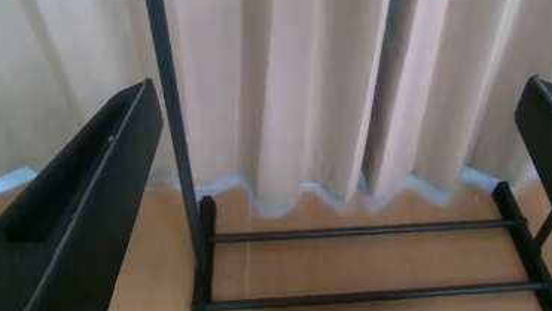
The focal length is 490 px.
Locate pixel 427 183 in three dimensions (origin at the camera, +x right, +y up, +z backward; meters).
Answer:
(0.399, -0.072, -1.268)

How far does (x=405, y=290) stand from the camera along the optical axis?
1.097m

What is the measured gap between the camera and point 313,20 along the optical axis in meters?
0.936

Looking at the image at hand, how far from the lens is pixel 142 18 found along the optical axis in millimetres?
943

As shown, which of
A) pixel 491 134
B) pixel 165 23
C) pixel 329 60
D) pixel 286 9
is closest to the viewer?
pixel 165 23

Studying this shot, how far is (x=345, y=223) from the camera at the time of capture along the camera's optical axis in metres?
1.236

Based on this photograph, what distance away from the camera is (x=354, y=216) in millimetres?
1248

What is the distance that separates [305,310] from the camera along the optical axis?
108.6cm

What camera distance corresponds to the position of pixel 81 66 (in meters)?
1.000

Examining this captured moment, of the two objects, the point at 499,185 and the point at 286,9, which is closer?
the point at 286,9

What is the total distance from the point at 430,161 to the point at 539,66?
13.47 inches

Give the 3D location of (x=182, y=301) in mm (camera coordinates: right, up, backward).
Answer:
(-201, -315, -1113)

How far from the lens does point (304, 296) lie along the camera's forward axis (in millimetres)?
1100

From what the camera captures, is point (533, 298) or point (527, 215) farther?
point (527, 215)

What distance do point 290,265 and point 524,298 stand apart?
525 mm

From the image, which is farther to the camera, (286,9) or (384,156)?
(384,156)

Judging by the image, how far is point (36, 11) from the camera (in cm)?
90.3

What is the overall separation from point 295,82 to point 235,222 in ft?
1.366

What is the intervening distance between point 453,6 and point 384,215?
1.839ft

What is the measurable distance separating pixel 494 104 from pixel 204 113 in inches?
26.73

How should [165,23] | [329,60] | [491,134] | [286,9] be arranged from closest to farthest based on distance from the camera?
1. [165,23]
2. [286,9]
3. [329,60]
4. [491,134]

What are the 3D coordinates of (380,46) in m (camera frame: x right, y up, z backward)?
(0.197, 0.206, -0.899)

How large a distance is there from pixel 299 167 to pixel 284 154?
0.084 m
